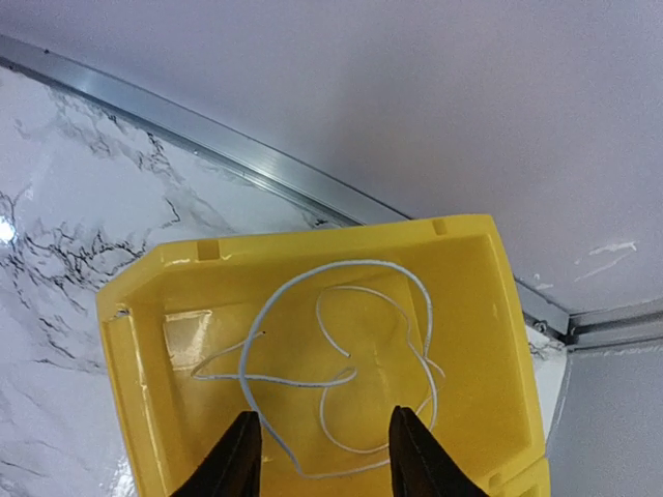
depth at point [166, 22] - 15.3 centimeters
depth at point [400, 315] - 20.6 centimeters
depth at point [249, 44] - 15.5 centimeters
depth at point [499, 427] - 14.0 centimeters
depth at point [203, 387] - 16.4 centimeters
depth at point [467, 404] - 16.4 centimeters
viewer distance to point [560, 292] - 25.2 centimeters
